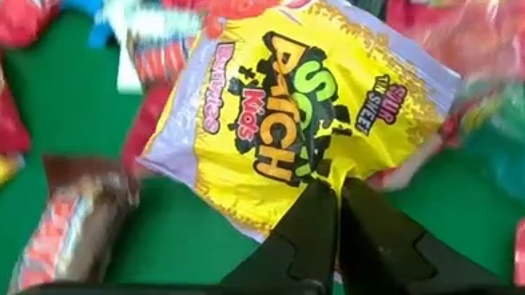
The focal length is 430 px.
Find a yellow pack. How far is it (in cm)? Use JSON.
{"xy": [310, 98], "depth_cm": 10.6}
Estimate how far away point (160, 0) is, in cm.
22.0
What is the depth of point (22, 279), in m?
0.157
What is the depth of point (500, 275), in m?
0.144
